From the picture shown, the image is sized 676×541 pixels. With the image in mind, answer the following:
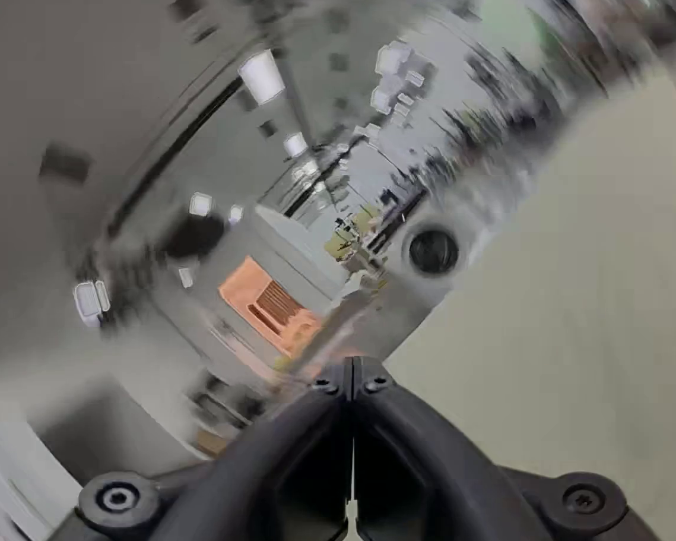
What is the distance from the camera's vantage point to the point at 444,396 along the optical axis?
0.678 meters

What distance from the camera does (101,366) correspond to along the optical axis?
4.617m

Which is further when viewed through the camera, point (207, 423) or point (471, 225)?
point (207, 423)

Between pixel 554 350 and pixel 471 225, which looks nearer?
pixel 554 350

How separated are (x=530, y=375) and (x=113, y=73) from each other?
5981 millimetres

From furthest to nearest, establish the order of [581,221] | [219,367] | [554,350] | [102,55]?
[219,367] > [102,55] > [581,221] > [554,350]

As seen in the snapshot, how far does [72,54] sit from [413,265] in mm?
5046

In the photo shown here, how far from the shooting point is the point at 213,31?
188.26 inches

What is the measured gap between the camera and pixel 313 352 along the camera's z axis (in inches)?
85.87

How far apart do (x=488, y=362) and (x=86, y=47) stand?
5.510 m

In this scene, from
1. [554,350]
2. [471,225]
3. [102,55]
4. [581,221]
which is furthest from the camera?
[102,55]

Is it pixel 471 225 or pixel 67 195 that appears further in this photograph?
pixel 67 195

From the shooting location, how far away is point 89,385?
162.28 inches

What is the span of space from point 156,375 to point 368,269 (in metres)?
5.194

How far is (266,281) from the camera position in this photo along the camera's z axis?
7343 millimetres

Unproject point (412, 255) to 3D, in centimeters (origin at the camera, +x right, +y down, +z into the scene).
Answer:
(50.3, -9.4, 223.2)

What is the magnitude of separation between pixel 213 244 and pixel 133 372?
10.620 ft

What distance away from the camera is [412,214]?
85.58 inches

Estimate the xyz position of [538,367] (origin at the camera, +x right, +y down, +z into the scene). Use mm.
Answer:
(331, 176, 491)

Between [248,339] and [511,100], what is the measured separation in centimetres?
692.3

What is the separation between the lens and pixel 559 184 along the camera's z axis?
835 mm

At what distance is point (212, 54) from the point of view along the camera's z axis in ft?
17.306

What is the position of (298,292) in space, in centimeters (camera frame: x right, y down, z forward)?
(-84.8, 48.7, 730.3)
